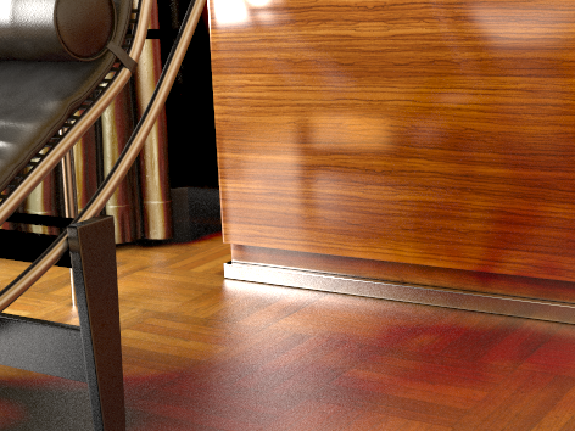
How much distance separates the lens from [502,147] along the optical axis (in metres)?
2.03

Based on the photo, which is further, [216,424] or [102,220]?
[216,424]

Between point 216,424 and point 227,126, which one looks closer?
point 216,424

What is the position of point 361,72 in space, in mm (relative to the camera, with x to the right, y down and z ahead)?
(149, -289, 2164)

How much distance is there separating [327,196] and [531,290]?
468 mm

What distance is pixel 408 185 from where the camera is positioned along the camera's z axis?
216 cm

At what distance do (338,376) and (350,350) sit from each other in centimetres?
13

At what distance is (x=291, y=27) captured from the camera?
7.33 feet

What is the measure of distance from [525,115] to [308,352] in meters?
0.59

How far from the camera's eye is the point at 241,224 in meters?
2.42

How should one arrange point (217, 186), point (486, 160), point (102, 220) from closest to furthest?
point (102, 220) → point (486, 160) → point (217, 186)

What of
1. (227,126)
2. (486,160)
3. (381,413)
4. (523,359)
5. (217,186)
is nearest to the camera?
(381,413)

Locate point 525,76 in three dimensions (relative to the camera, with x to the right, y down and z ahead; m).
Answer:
(0.44, -0.26, 1.97)

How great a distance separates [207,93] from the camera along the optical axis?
296 cm

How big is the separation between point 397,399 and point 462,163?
53cm

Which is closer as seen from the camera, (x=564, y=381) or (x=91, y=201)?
(x=91, y=201)

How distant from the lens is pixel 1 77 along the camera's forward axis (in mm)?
1709

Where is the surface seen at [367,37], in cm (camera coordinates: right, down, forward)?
(16, -36, 214)

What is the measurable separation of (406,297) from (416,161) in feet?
0.95

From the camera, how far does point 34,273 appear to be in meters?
1.55

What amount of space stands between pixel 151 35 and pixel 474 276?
0.81m

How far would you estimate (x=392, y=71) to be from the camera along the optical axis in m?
2.12

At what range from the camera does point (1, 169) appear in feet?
4.93
